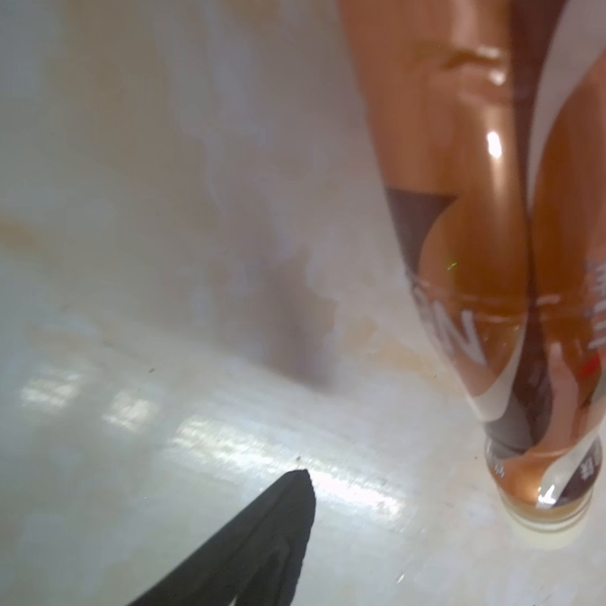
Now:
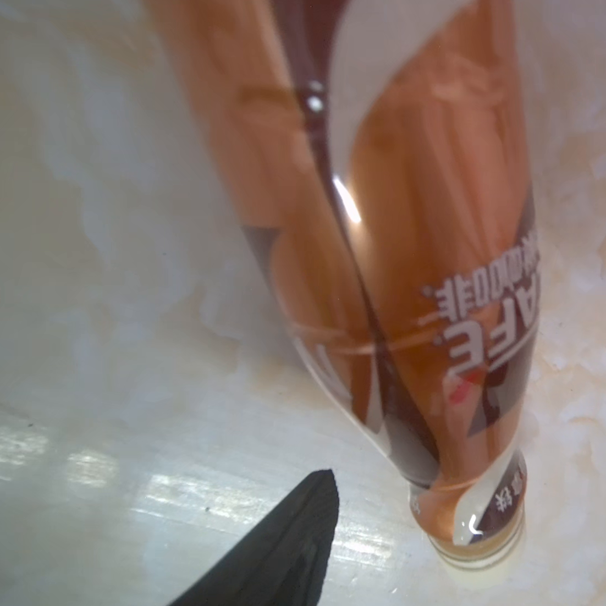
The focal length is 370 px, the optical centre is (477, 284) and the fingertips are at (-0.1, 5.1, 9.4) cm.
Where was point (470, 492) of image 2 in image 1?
[562, 460]
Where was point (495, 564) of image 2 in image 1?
[566, 528]
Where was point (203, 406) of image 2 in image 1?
[300, 363]
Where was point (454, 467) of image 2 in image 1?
[557, 435]
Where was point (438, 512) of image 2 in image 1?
[516, 476]
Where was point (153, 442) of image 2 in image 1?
[255, 394]
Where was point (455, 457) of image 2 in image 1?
[562, 426]
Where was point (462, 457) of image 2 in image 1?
[570, 426]
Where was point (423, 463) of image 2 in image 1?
[530, 430]
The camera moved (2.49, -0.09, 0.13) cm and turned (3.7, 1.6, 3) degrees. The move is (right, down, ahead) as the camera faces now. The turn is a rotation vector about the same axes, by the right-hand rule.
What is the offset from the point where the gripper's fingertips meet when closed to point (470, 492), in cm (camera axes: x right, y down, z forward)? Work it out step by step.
Same point in image 1: (562, 460)
Lens distortion: small
Corrected for the turn = (562, 460) rotated by (-3.7, -1.6, -3) degrees = (564, 484)
Parallax in x = 564 - 470 = 94 px
Pixels from centre = 564 - 477 = 87 px
Depth = (focal length * move right - pixels from centre * move ahead) / parallax = (370 * 2.49 - 87 * 0.13) / 94 = (921.3 - 11.31) / 94 = 909.99 / 94 = 9.7 cm
Right of the camera: about -0.2 cm
Down from the camera: about 5.1 cm
Offset = (right, down, depth) - fingertips = (-0.2, 5.1, 9.7) - (-0.1, 5.1, 9.4) = (-0.1, 0.0, 0.3) cm
Between the fingers? yes
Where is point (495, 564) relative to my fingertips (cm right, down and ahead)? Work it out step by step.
Same point in image 1: (566, 528)
Lens distortion: small
Corrected for the turn = (566, 528) rotated by (-3.7, -1.6, -3) degrees = (573, 557)
Parallax in x = 573 - 495 = 78 px
Pixels from centre = 573 - 477 = 96 px
Depth = (focal length * move right - pixels from centre * move ahead) / parallax = (370 * 2.49 - 96 * 0.13) / 78 = (921.3 - 12.48) / 78 = 908.82 / 78 = 11.7 cm
Right of the camera: about 0.5 cm
Down from the camera: about 8.4 cm
Offset = (right, down, depth) - fingertips = (0.5, 8.4, 11.7) - (-0.1, 5.1, 9.4) = (0.6, 3.3, 2.3) cm
Between the fingers? no
